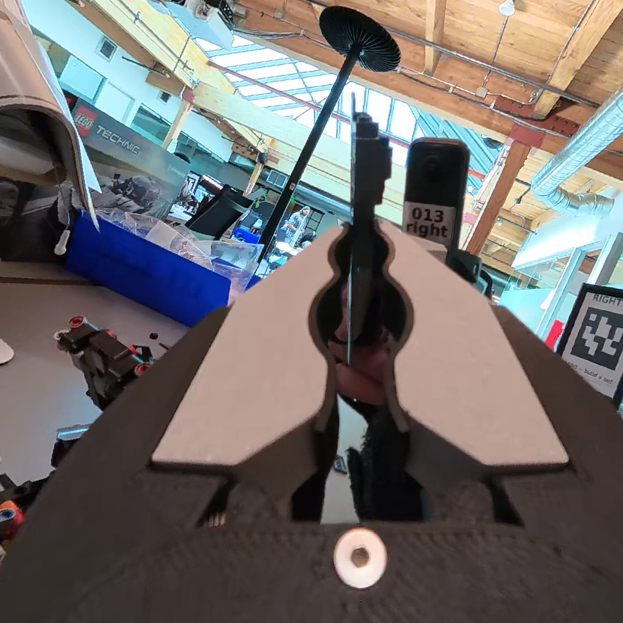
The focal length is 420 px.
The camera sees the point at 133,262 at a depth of 29 inches.
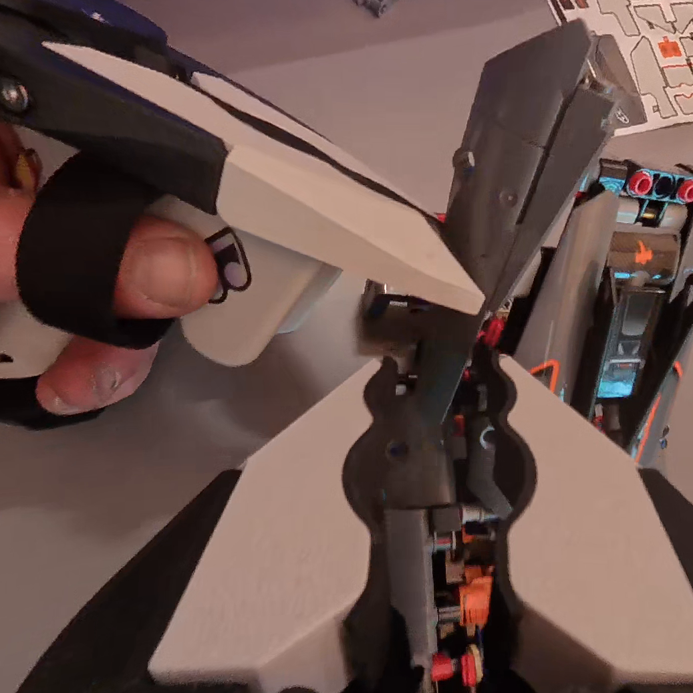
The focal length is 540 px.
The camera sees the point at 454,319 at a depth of 6 inches.
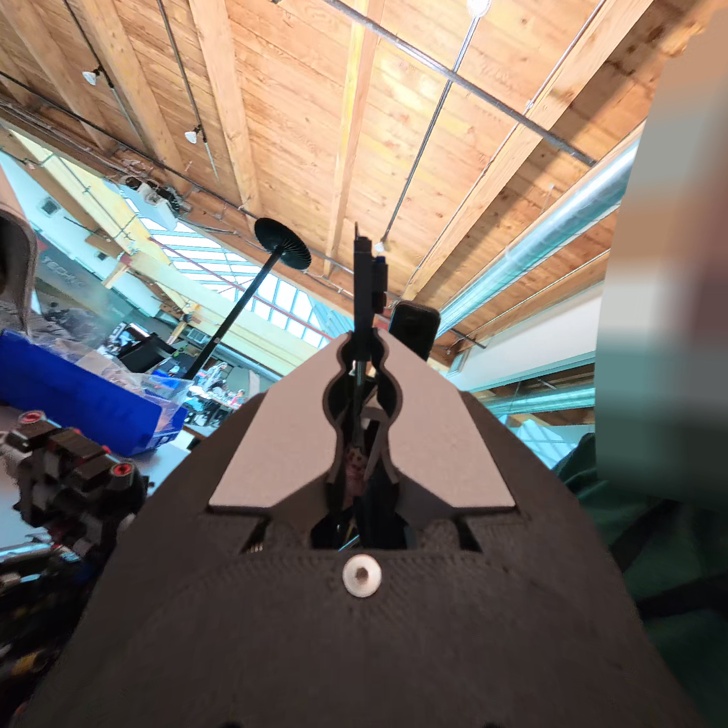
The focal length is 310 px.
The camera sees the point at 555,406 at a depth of 138 inches.
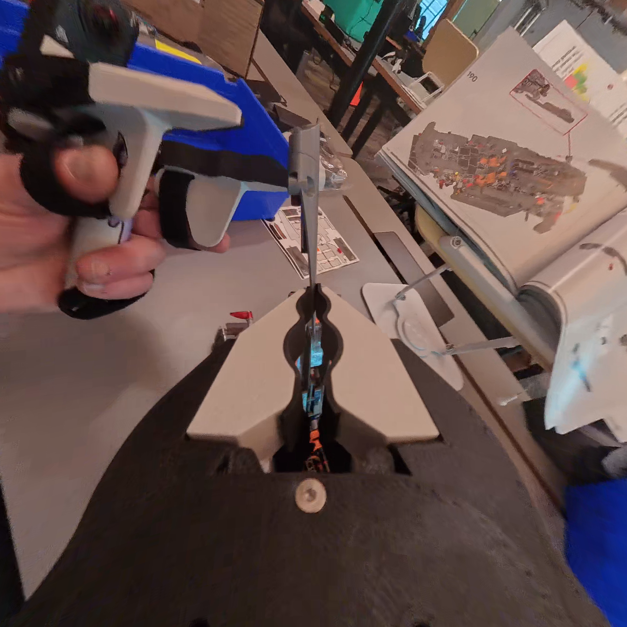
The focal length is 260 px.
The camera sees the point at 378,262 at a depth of 22 inches.
